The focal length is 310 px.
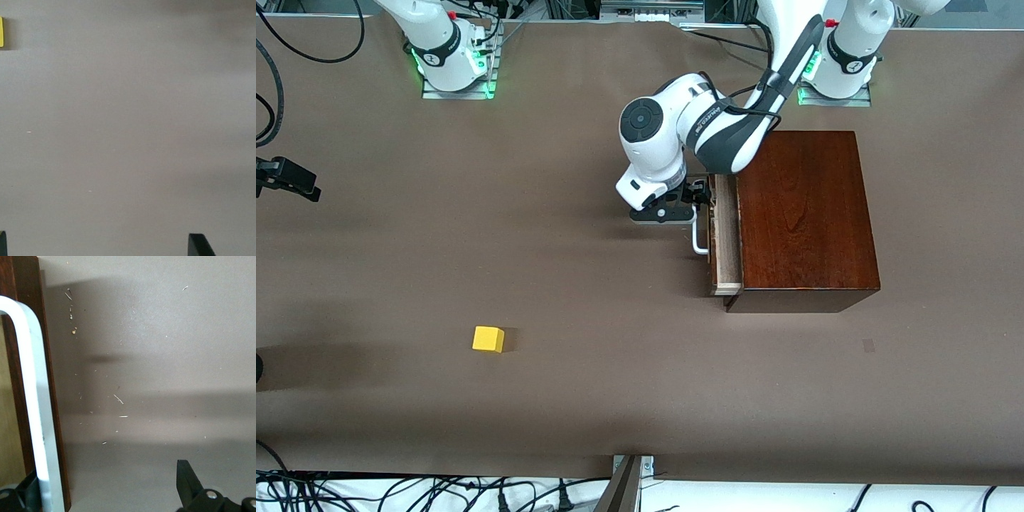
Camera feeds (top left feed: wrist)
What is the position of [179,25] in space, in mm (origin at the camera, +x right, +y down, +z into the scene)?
(84, -170, 513)

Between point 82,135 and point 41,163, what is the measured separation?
93 millimetres

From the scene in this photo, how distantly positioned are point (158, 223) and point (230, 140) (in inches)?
7.99

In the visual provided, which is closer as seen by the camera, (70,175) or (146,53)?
(146,53)

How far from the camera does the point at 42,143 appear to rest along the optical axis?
1.790 ft

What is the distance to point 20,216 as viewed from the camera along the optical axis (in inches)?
22.45

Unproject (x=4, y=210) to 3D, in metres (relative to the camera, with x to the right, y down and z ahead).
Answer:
(-0.231, 0.155, 0.568)

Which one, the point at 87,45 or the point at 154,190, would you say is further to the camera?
the point at 154,190

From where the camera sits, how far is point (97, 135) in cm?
54.4

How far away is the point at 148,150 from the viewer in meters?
0.55

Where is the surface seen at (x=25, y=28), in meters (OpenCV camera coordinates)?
(-0.171, -0.167, 0.510)

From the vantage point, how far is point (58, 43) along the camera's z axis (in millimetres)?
515

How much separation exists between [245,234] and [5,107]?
49.8cm

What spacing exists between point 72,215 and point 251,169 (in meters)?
0.34

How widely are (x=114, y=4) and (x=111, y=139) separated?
8.92 inches

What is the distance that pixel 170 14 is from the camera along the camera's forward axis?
1.673 feet

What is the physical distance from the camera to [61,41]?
51.5cm

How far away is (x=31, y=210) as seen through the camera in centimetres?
56.8

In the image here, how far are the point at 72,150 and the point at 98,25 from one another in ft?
0.72

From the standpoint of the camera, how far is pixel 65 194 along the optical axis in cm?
56.3

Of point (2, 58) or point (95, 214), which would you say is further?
point (95, 214)
